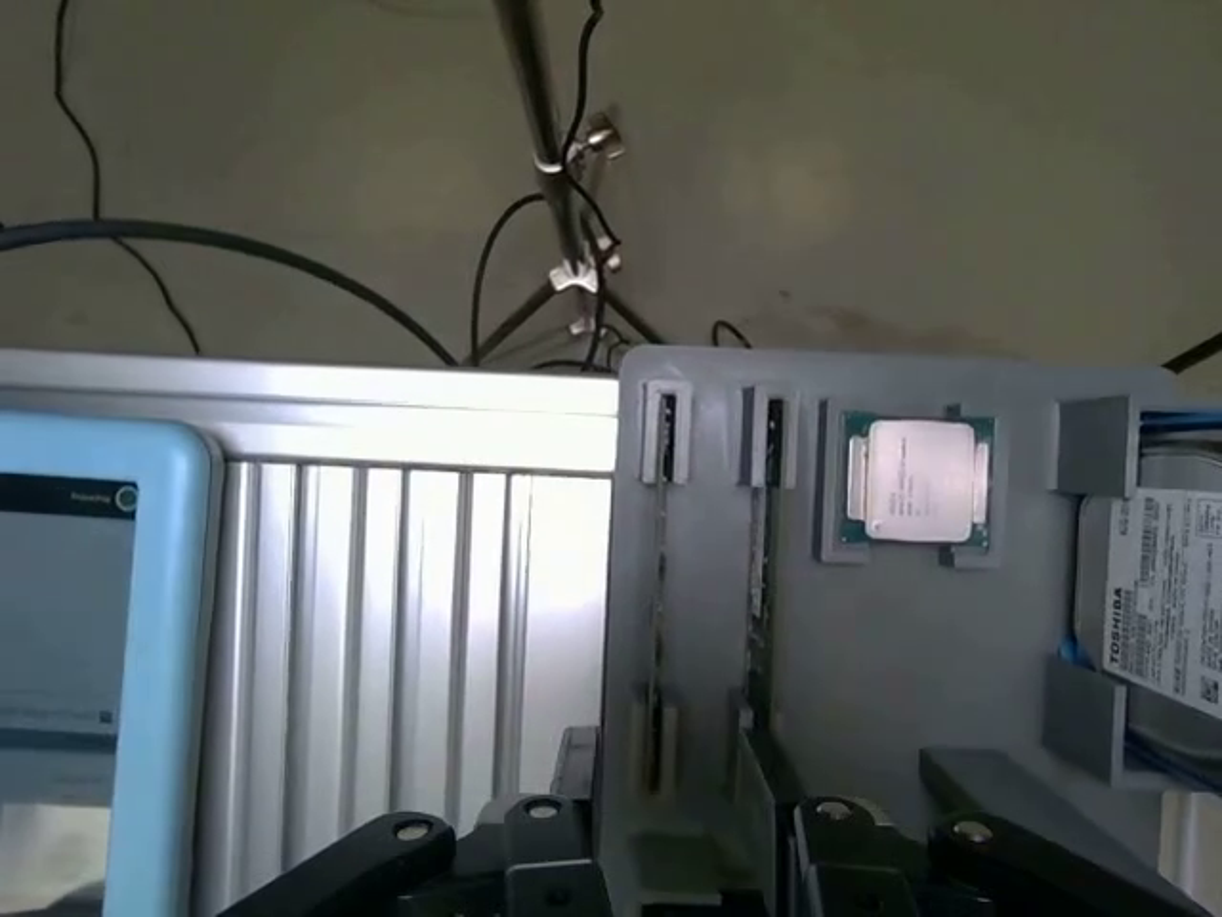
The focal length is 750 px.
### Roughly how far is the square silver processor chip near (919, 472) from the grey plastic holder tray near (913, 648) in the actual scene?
2.6 inches

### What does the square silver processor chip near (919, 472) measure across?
1.9 inches

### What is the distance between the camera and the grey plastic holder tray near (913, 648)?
10.8 inches

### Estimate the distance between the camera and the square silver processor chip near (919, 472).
10.3 inches

